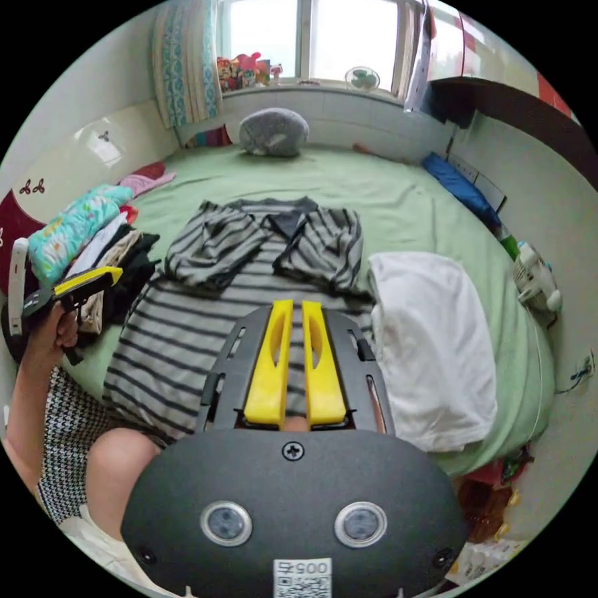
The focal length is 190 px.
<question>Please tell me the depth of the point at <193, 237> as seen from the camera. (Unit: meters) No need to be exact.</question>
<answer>0.42</answer>
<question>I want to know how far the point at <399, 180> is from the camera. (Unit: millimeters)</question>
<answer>700</answer>
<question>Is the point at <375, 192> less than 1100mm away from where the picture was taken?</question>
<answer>Yes.</answer>
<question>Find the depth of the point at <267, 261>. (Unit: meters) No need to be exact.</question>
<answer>0.38</answer>
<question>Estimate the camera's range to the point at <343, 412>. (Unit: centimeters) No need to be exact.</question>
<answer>6</answer>
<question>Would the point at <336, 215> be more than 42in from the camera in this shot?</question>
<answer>No.</answer>
